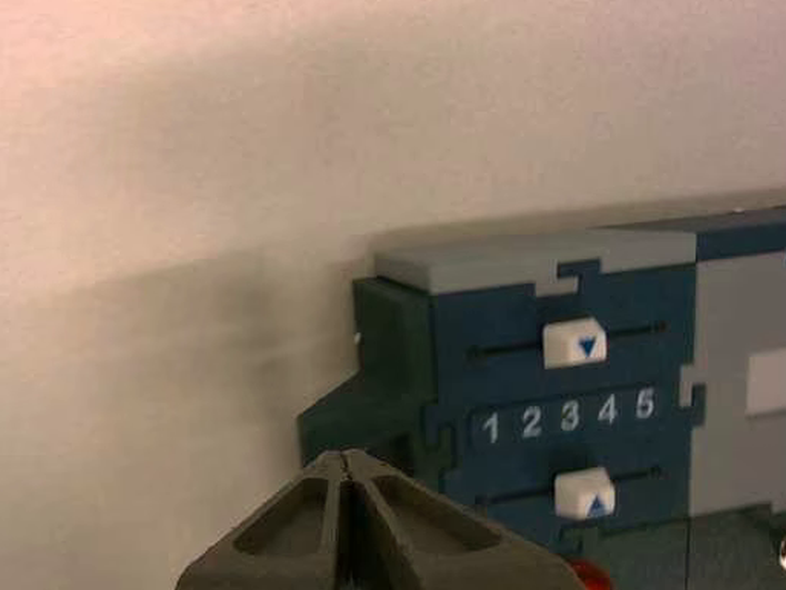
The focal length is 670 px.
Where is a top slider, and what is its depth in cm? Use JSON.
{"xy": [573, 342], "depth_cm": 21.7}
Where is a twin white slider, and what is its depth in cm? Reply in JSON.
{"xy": [584, 492], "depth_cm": 23.0}
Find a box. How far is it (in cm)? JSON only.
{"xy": [780, 319], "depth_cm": 24.5}
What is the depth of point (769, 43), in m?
0.31
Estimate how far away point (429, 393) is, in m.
0.23
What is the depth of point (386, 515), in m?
0.10
